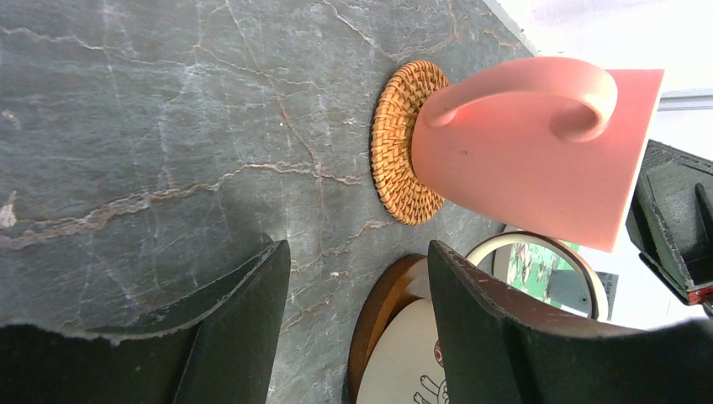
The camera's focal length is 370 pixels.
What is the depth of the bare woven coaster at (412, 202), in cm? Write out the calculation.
Physical size ~ 9.2 cm
Edges: (405, 223), (411, 62)
Apparent size = sqrt((411 - 405)**2 + (223 - 62)**2) = 161 px
Depth = focal length * physical size / apparent size = 370 * 9.2 / 161 = 21.1 cm
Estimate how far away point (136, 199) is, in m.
0.108
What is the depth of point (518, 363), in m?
0.063
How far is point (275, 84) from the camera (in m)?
0.141
